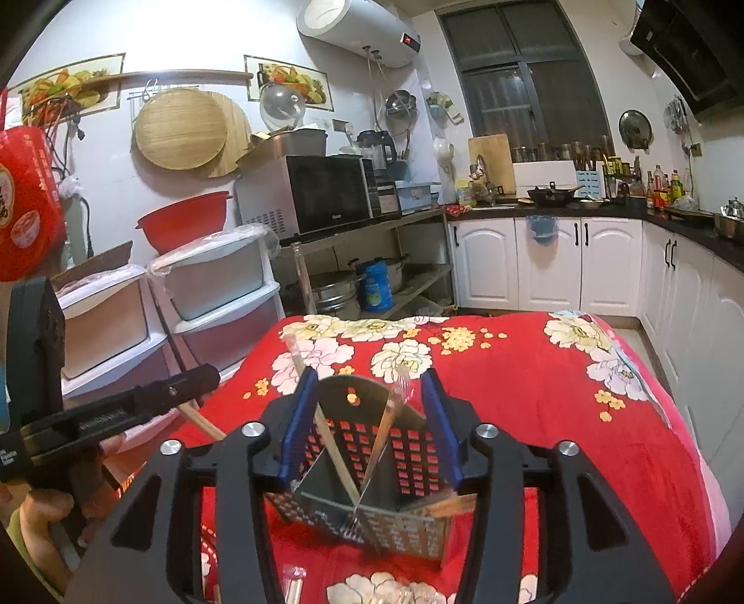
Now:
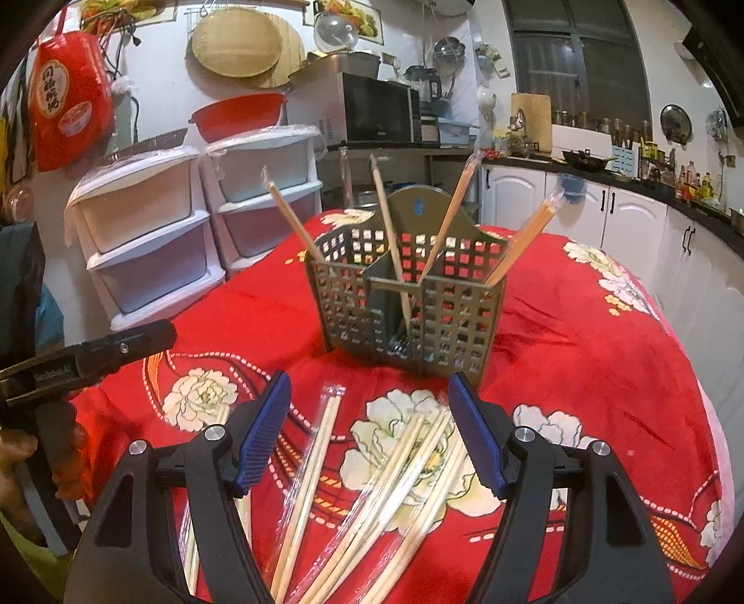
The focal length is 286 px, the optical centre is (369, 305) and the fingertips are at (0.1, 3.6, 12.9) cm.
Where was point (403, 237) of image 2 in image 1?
[342, 425]
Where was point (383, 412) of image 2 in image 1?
[343, 597]
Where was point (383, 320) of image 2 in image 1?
[331, 518]
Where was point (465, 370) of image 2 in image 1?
[424, 554]
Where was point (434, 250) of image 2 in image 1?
[375, 452]
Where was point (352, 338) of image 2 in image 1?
[307, 520]
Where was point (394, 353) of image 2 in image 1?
[349, 537]
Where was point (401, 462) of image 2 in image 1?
out of view
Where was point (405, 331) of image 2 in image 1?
[354, 523]
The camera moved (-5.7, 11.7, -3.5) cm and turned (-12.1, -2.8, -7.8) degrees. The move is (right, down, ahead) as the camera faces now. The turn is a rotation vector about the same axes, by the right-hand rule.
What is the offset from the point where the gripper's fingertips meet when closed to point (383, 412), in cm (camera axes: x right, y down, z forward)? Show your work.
In image 1: (343, 597)
Lens distortion: too large to triangulate
Depth: about 22.9 cm
Right of the camera: about 1.2 cm
Down from the camera: about 9.0 cm
From the fingertips = (right, down, depth) - fingertips = (1.2, 9.0, 22.9) - (0.1, 3.6, 12.9) = (1.1, 5.4, 10.0) cm
Is that point where the fingertips would close? no
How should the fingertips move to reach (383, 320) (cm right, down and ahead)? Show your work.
In image 1: (331, 518)
Lens distortion: too large to triangulate
Depth: about 26.0 cm
Right of the camera = (x - centre x) * depth / focal length = (383 - 369) * 26.0 / 286 = 1.3 cm
Down from the camera = (y - centre y) * depth / focal length = (320 - 305) * 26.0 / 286 = 1.4 cm
From the fingertips = (right, down, depth) - fingertips = (1.3, 1.4, 26.0) - (0.1, 3.6, 12.9) = (1.2, -2.2, 13.1) cm
Is that point where the fingertips would close? no
